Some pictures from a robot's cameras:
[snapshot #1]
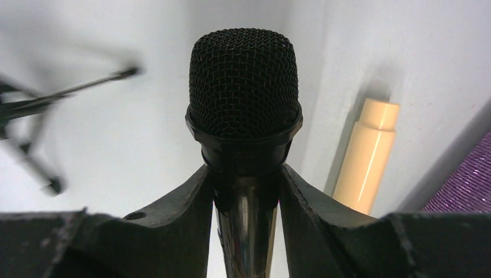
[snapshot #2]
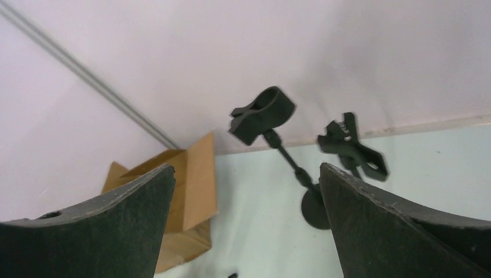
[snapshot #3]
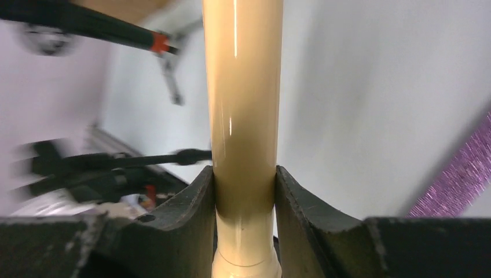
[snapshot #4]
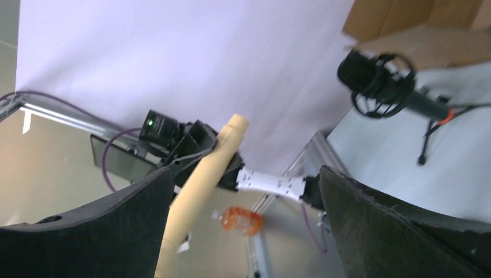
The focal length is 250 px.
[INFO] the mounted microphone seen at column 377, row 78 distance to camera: 33 cm
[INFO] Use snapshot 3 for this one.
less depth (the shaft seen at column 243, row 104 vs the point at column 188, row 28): The shaft seen at column 243, row 104
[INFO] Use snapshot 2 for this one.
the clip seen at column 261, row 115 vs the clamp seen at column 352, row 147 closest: The clamp
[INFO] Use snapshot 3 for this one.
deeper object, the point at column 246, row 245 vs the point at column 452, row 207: The point at column 452, row 207
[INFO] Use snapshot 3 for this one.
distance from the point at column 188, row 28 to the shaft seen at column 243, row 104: 53 cm
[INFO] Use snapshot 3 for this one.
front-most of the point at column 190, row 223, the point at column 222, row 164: The point at column 190, row 223
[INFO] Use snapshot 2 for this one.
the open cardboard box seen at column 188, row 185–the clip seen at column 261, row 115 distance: 40 cm
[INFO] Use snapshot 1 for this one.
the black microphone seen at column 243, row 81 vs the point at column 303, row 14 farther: The point at column 303, row 14
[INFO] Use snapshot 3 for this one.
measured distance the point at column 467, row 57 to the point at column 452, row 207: 18 cm
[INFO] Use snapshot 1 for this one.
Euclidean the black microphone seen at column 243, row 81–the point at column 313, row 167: 17 cm
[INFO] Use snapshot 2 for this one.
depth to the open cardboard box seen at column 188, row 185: 66 cm
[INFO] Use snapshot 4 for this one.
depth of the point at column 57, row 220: 7 cm
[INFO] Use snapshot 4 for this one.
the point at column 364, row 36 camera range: 61 cm
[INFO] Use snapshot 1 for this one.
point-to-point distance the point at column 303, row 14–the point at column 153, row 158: 20 cm
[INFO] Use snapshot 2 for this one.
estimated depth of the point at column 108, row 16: 56 cm
